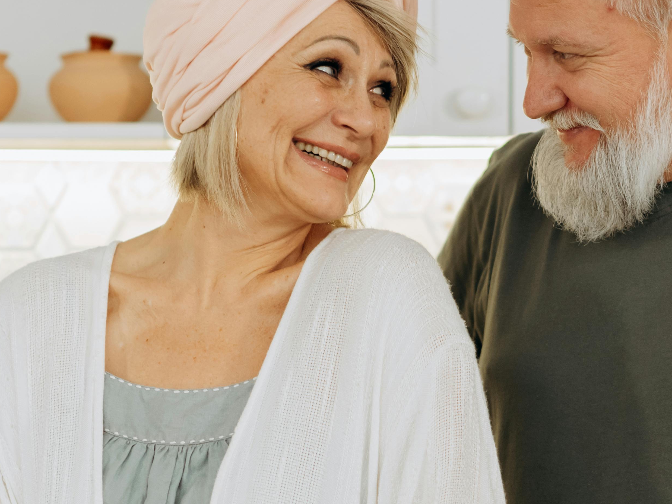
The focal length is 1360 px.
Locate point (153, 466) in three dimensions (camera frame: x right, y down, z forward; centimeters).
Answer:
(-16, 18, 115)

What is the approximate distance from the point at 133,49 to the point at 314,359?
1.23 m

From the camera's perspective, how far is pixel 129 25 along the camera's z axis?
2279 millimetres

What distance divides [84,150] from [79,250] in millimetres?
254

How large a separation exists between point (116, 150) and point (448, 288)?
1077 millimetres

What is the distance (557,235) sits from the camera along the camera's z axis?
1511 mm

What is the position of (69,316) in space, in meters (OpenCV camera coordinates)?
(-0.24, 0.06, 1.21)

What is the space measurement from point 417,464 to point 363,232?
27cm

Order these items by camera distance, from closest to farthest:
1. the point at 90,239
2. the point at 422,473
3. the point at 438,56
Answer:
the point at 422,473 → the point at 438,56 → the point at 90,239

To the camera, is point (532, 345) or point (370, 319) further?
point (532, 345)

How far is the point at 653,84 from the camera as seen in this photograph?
1.40m

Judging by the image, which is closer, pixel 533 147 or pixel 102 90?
pixel 533 147

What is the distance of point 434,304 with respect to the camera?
3.78 feet

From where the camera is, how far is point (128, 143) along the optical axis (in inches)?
80.8

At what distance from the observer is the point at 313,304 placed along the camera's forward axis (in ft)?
3.84

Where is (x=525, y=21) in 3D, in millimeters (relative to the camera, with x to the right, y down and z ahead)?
(199, -240, 1449)

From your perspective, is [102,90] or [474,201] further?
[102,90]

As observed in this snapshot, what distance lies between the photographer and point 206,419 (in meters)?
1.17

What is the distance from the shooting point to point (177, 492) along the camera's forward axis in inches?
45.0

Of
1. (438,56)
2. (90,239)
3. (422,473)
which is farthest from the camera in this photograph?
(90,239)

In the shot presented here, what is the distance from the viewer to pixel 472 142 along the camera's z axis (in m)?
2.00

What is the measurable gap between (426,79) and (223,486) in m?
1.00

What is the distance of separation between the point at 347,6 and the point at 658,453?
1.76 ft
